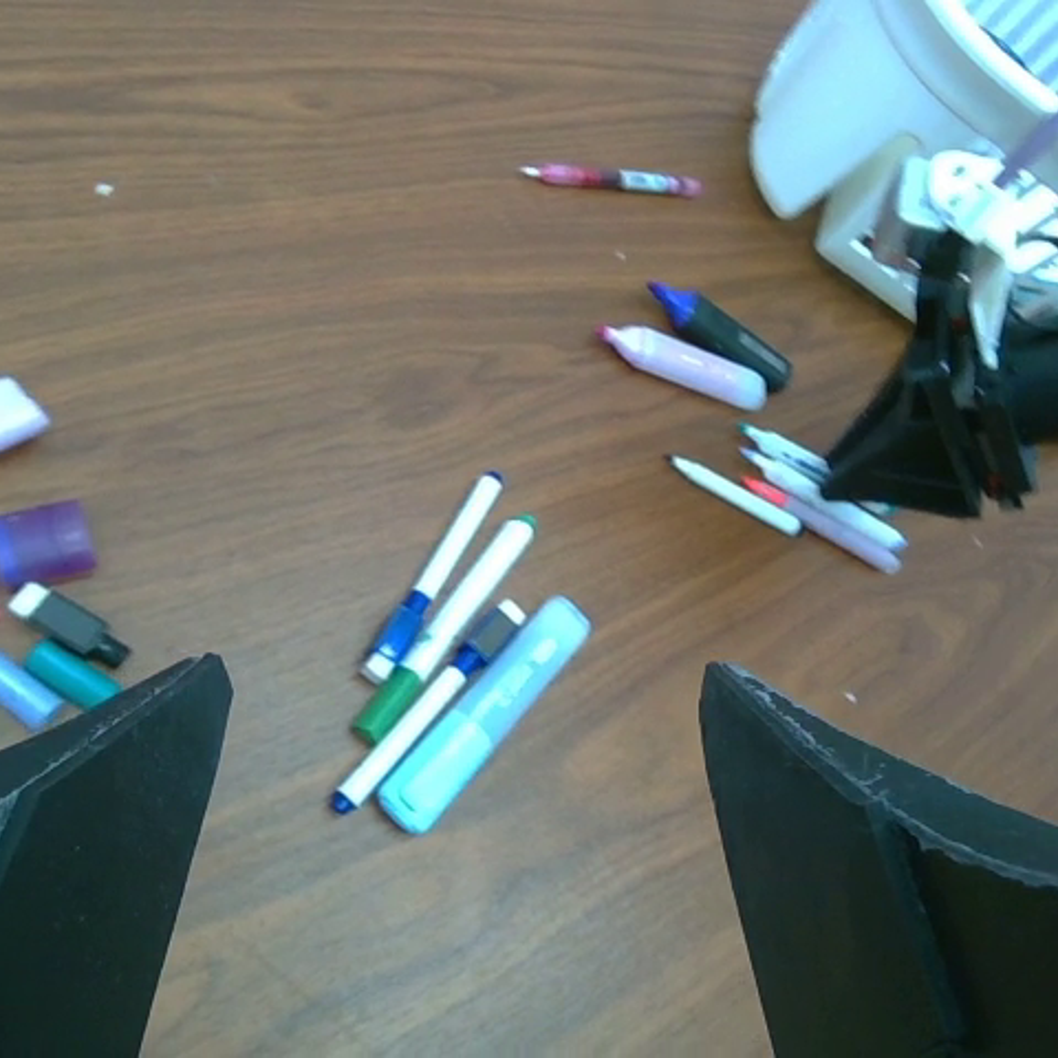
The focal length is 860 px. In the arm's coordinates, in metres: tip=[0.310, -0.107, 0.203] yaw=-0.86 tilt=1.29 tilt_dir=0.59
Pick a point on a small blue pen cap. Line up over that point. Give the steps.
Small blue pen cap: at (402, 627)
Where the gripper would land: (281, 804)
Error right in the image ≈ 0.039 m
Error up in the image ≈ 0.068 m
Image right, in the arm's axes = (cos(yaw), sin(yaw)) = (cos(-0.86), sin(-0.86)) = (0.652, -0.758)
Image up, in the arm's axes = (-sin(yaw), cos(yaw)) = (0.758, 0.652)
Move = error right * image right + error up * image up = 0.039 * (0.652, -0.758) + 0.068 * (0.758, 0.652) = (0.077, 0.015) m
Target = tip + move = (0.310, -0.107) + (0.077, 0.015) = (0.387, -0.092) m
Distance to move = sqrt(0.077^2 + 0.015^2) = 0.078 m
Lined up already (within 0.02 m)? 0.078 >= 0.02, so no
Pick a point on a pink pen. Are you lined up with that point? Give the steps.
Pink pen: at (657, 353)
Where the gripper would land: (281, 804)
Error right in the image ≈ 0.169 m
Error up in the image ≈ 0.233 m
Image right, in the arm's axes = (cos(yaw), sin(yaw)) = (cos(-0.86), sin(-0.86)) = (0.652, -0.758)
Image up, in the arm's axes = (-sin(yaw), cos(yaw)) = (0.758, 0.652)
Move = error right * image right + error up * image up = 0.169 * (0.652, -0.758) + 0.233 * (0.758, 0.652) = (0.287, 0.024) m
Target = tip + move = (0.310, -0.107) + (0.287, 0.024) = (0.597, -0.083) m
Distance to move = sqrt(0.287^2 + 0.024^2) = 0.288 m
Lined up (within 0.02 m)? 0.288 >= 0.02, so no
